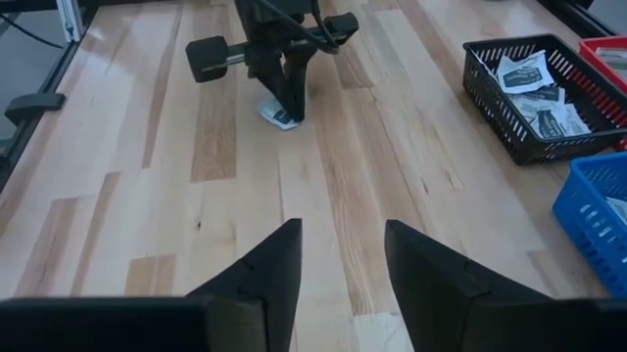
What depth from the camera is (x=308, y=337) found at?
0.228 meters

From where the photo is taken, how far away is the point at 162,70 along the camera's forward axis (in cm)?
42.2

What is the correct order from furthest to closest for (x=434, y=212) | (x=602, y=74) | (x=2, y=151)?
1. (x=2, y=151)
2. (x=602, y=74)
3. (x=434, y=212)

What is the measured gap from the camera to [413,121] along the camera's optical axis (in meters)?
0.358

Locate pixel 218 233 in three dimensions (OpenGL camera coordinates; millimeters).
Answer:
(-85, -49, -278)

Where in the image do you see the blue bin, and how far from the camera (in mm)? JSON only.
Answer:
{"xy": [599, 215], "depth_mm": 232}

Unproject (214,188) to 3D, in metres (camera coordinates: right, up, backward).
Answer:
(-0.099, -0.011, -0.307)

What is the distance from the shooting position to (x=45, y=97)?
0.386 metres

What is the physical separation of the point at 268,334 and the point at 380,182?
0.849 feet

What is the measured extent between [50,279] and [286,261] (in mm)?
282

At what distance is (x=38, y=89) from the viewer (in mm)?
411

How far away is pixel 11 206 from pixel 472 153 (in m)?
0.456

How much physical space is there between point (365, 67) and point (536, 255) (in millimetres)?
288

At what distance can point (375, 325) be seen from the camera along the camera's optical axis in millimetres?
232

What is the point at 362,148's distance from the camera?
1.099 feet

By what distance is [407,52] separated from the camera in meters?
0.440

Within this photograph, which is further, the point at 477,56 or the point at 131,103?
the point at 131,103

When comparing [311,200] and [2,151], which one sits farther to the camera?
[2,151]
